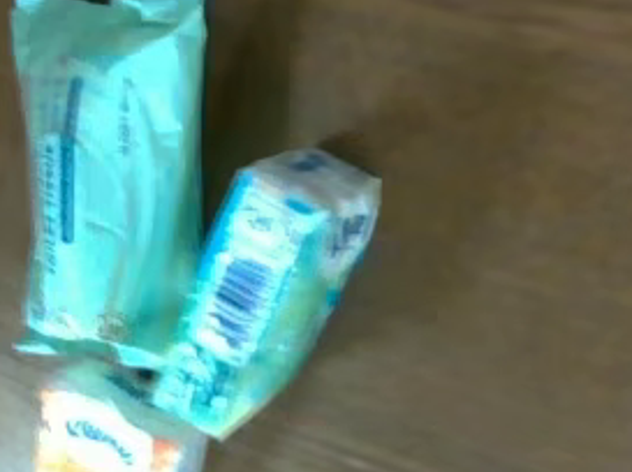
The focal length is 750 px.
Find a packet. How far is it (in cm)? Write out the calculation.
Position in the image: (107, 54)
Edge pixels: (35, 177), (197, 177)
Size in pixels = 197 - 35 = 162 px
Physical size: about 4.9 cm
Distance = focal length * physical size / size in pixels = 750 * 4.9 / 162 = 22.7 cm
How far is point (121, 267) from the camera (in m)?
0.23
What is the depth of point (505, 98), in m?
0.20
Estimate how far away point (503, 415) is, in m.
0.22
